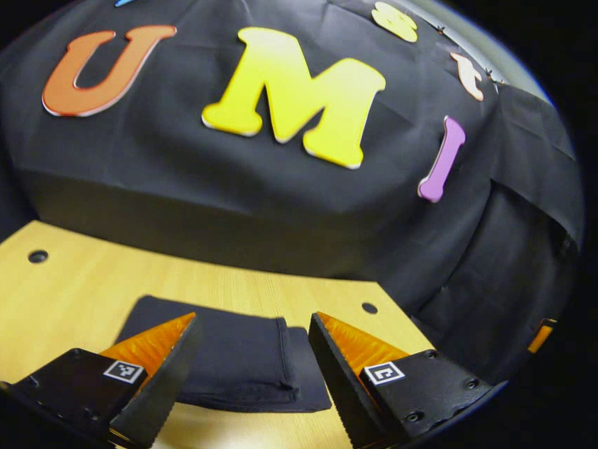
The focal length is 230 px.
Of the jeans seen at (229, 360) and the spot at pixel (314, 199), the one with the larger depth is the spot at pixel (314, 199).
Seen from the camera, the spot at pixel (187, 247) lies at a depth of 43 centimetres.
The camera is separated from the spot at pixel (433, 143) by 52 centimetres.
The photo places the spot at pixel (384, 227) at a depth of 61 centimetres.
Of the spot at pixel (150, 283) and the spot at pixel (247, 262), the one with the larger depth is the spot at pixel (247, 262).
